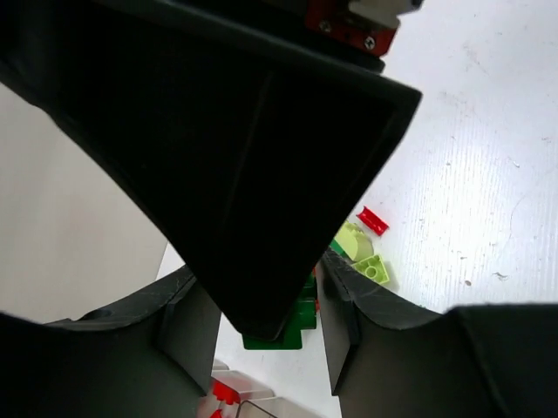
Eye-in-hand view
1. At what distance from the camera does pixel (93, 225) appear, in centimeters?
51.0 cm
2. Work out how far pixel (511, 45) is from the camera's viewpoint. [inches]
14.7 in
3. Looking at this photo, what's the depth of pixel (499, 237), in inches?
12.5 in
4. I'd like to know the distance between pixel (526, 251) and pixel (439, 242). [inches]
2.9 in
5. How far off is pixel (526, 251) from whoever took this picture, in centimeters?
30.2 cm
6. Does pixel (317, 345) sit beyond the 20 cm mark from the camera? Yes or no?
yes
